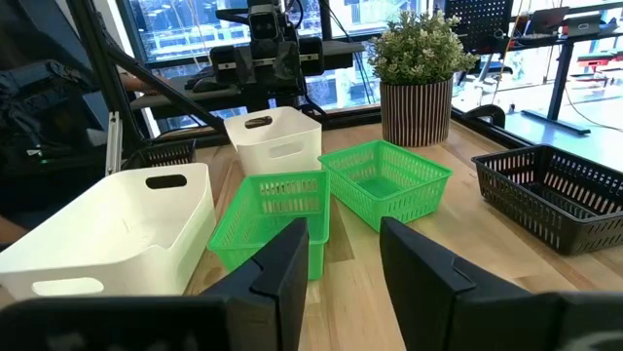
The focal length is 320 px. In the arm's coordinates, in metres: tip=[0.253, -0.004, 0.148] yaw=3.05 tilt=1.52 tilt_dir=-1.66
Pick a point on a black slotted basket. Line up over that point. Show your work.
Black slotted basket: at (557, 191)
Spot straight below the gripper: below the picture
Gap right in the picture ~ 0.292 m
Gap up in the picture ~ 0.278 m
Picture right, in the arm's axes = (cos(yaw), sin(yaw)) = (cos(3.05), sin(3.05)) = (-0.996, 0.091)
Picture up, in the arm's axes = (-sin(yaw), cos(yaw)) = (-0.091, -0.996)
Move = gap right * picture right + gap up * picture up = 0.292 * (-0.996, 0.091) + 0.278 * (-0.091, -0.996) = (-0.316, -0.250) m
Goal = tip + move = (0.253, -0.004) + (-0.316, -0.250) = (-0.063, -0.254) m
Length of the move = sqrt((-0.316)**2 + (-0.250)**2) = 0.403 m
Lined up before the move (within 0.02 m)? 0.403 >= 0.02, so no
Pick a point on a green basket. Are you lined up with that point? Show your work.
Green basket: at (387, 183)
Spot straight below the gripper: below the picture
Gap right in the picture ~ 0.082 m
Gap up in the picture ~ 0.341 m
Picture right, in the arm's axes = (cos(yaw), sin(yaw)) = (cos(3.05), sin(3.05)) = (-0.996, 0.091)
Picture up, in the arm's axes = (-sin(yaw), cos(yaw)) = (-0.091, -0.996)
Move = gap right * picture right + gap up * picture up = 0.082 * (-0.996, 0.091) + 0.341 * (-0.091, -0.996) = (-0.113, -0.332) m
Goal = tip + move = (0.253, -0.004) + (-0.113, -0.332) = (0.140, -0.336) m
Length of the move = sqrt((-0.113)**2 + (-0.332)**2) = 0.351 m
Lined up (within 0.02 m)? 0.351 >= 0.02, so no
